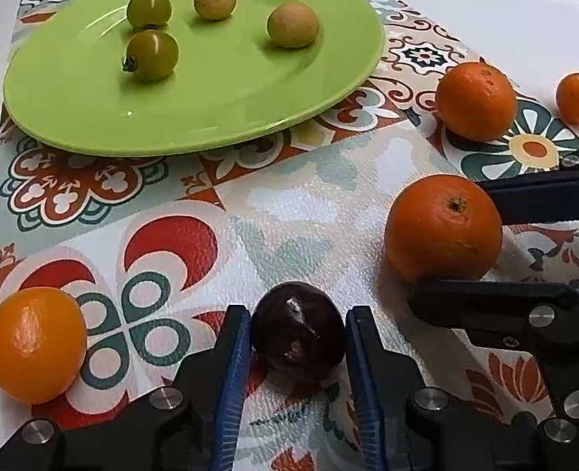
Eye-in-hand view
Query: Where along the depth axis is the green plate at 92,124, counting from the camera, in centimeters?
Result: Maybe 17.3 cm.
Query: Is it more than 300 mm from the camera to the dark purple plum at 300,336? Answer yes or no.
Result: No.
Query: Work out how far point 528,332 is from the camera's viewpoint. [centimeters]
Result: 9.4 cm from the camera.
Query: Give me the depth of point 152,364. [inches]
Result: The camera is 5.1 in from point 152,364.
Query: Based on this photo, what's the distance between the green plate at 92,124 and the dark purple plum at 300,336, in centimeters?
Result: It comes to 13.2 cm.
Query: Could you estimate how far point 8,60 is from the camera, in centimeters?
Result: Looks like 24.4 cm.
